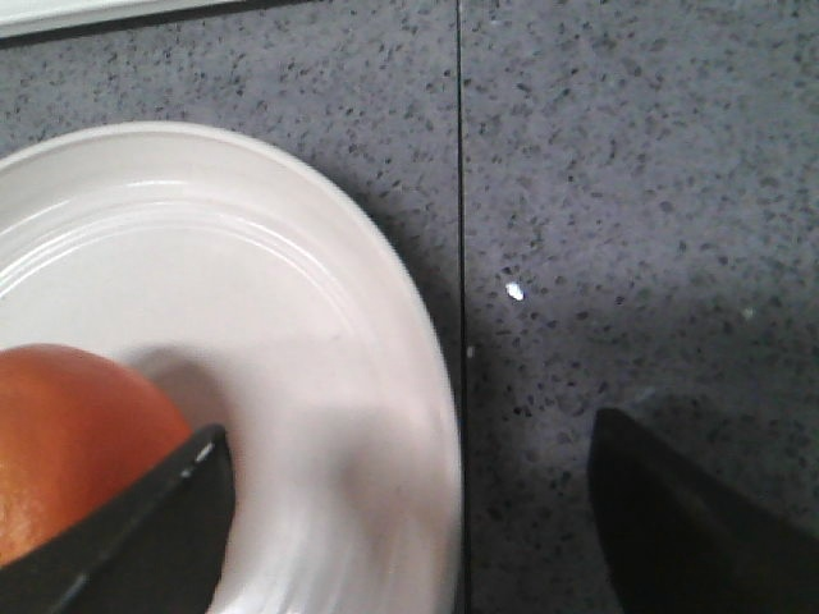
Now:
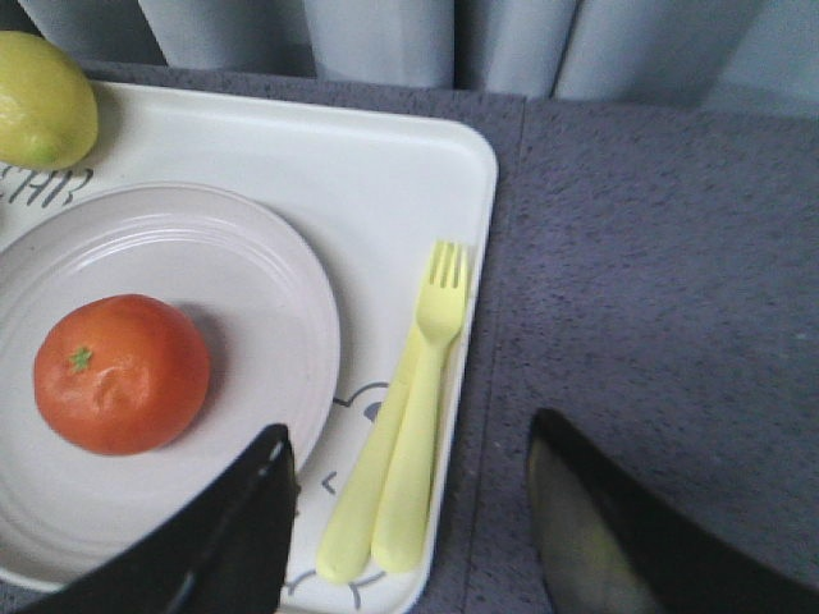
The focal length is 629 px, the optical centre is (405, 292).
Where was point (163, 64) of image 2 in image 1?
out of view
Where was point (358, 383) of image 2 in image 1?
out of view
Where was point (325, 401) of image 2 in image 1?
out of view
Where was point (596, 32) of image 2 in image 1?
out of view
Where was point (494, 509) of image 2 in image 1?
out of view
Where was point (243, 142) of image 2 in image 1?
out of view
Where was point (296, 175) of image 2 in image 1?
out of view
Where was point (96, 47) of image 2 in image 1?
out of view
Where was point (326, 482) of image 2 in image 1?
out of view
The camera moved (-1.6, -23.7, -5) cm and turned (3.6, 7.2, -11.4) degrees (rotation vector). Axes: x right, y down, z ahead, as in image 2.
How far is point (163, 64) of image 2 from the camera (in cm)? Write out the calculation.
Same point in image 1: out of view, so can't triangulate
Depth by eye ≈ 40.9 cm
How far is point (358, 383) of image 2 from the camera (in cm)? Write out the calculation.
Same point in image 1: out of view, so can't triangulate
Depth by eye ≈ 31.0 cm
